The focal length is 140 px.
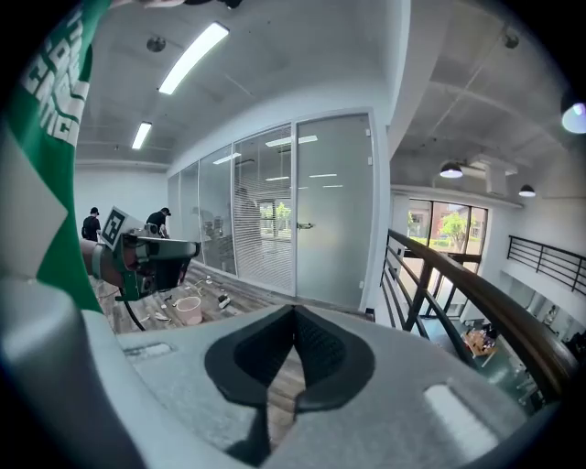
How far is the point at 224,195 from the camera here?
2039 mm

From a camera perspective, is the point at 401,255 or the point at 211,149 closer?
the point at 211,149

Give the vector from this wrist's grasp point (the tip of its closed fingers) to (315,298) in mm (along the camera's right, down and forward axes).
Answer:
(263, 767, 1580)

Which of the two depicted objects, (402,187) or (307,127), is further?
(402,187)

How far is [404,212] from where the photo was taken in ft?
11.82

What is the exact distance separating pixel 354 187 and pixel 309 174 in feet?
1.70

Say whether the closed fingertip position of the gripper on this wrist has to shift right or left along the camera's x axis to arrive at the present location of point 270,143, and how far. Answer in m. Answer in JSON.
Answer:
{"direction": "left", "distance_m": 0.311}

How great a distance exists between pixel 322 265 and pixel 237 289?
1311 millimetres

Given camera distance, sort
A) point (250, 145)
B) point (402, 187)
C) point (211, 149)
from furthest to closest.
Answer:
1. point (402, 187)
2. point (211, 149)
3. point (250, 145)

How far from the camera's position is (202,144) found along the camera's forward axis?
2.13 metres

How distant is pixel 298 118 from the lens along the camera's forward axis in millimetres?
1375

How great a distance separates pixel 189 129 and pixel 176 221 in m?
2.26

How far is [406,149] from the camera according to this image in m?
2.97

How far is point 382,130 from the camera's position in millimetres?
1054

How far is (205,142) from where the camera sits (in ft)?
6.83

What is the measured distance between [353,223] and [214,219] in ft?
7.16

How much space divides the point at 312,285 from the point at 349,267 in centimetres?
51.2

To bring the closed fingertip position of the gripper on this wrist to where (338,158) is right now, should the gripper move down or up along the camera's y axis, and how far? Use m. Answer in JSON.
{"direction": "up", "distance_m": 0.856}

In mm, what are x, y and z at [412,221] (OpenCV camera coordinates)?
(3844, -426, 3791)

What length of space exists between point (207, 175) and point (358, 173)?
243.6 centimetres

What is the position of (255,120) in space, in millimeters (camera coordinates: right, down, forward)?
(-552, -1591, 1597)

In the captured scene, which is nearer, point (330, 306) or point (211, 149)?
point (330, 306)

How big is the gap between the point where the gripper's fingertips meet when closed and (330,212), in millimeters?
1437

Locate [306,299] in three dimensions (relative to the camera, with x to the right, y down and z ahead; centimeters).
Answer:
(14.2, 84.9, 172.4)

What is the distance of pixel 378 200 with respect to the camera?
1203mm

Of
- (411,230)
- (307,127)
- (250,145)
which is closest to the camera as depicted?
(307,127)

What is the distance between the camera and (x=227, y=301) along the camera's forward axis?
1539 millimetres
